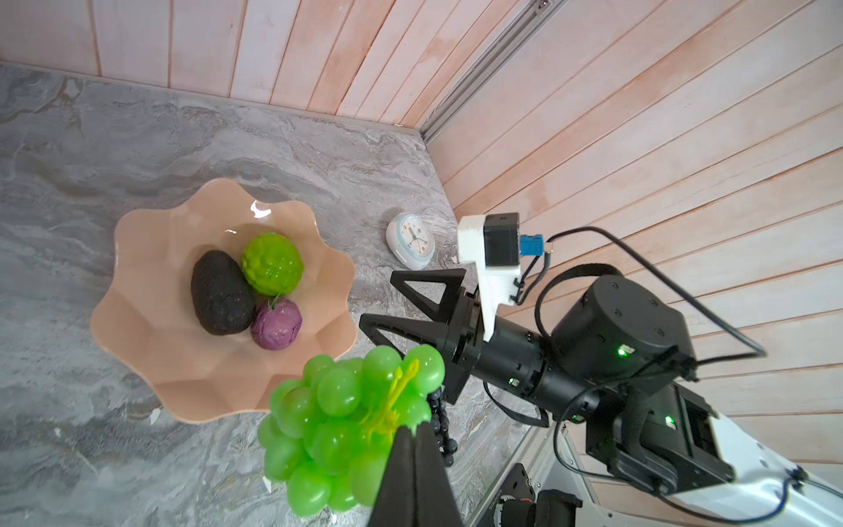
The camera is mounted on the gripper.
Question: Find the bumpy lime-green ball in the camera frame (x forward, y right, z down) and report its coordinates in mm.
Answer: 323, -157, -7

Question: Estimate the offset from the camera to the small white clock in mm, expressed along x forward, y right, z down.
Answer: 545, -6, -46

